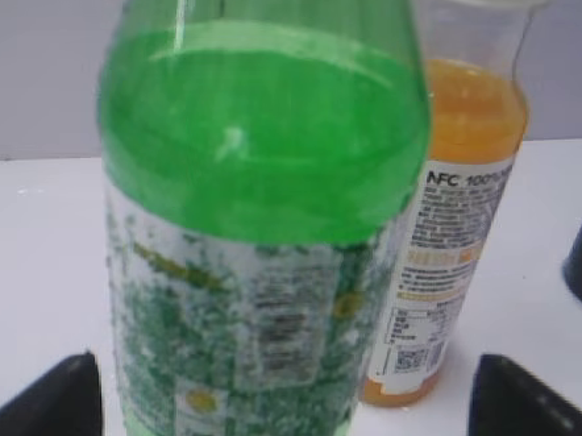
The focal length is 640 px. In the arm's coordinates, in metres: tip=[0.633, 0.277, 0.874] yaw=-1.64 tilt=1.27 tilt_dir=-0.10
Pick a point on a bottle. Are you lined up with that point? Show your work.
Bottle: pixel (258, 264)
Where the gripper would land, going straight down: (285, 404)
Error right in the picture ≈ -0.007 m
Error up in the picture ≈ 0.004 m
Picture right, in the arm's axes = (cos(yaw), sin(yaw)) = (cos(-1.64), sin(-1.64)) = (-0.069, -0.998)
Picture up, in the arm's axes = (-sin(yaw), cos(yaw)) = (0.998, -0.069)
Move = error right * picture right + error up * picture up = -0.007 * (-0.069, -0.998) + 0.004 * (0.998, -0.069) = (0.004, 0.007) m
Goal = tip + move = (0.633, 0.277) + (0.004, 0.007) = (0.637, 0.284) m
Distance to move = sqrt(0.004^2 + 0.007^2) = 0.008 m
Lined up (within 0.02 m)? 0.008 < 0.02, so yes
